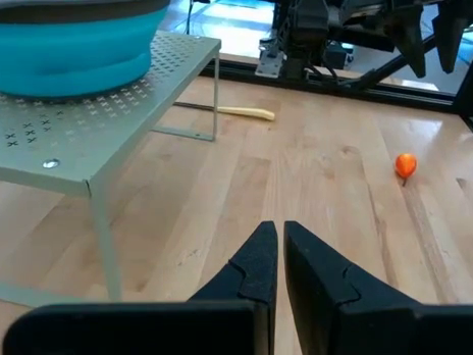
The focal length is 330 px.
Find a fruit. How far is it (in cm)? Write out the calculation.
Pixel: (406, 166)
Endpoints: (405, 153), (405, 181)
Size in the image = 181 − 153 = 28 px
Real size ≈ 4.0 cm
Depth = focal length × real size / size in the image = 330 × 4.0 / 28 = 47.1 cm
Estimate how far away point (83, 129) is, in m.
0.231
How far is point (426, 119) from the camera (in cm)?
66.3
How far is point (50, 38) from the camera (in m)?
0.206
